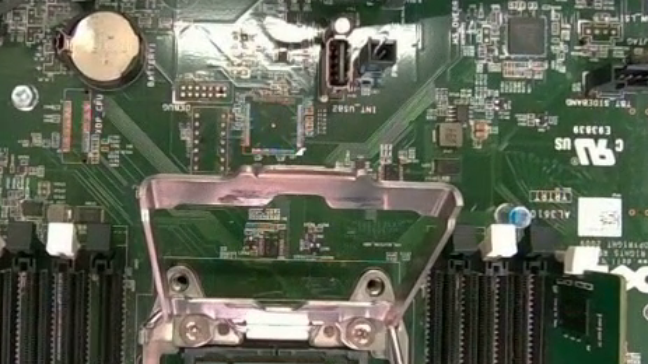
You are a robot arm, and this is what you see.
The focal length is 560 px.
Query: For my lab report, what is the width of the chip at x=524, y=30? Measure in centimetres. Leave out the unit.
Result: 1.1
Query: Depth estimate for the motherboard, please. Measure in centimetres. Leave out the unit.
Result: 16.3
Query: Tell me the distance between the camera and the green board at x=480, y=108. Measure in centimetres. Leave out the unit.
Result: 16.2
